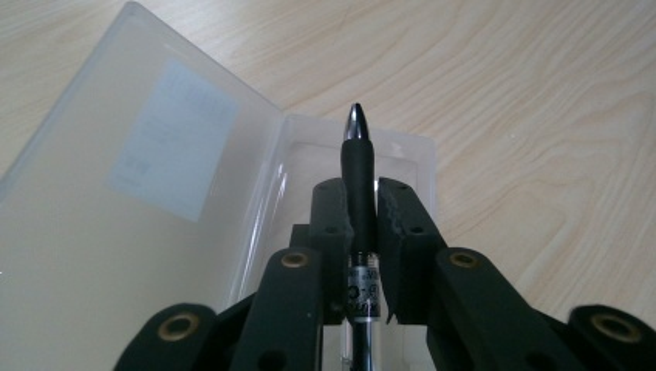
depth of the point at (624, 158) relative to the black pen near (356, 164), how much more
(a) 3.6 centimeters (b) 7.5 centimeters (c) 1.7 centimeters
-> b
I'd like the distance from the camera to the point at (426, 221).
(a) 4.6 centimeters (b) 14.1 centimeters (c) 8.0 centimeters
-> c
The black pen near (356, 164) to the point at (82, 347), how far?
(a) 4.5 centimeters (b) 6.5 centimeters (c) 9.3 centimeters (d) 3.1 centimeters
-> c
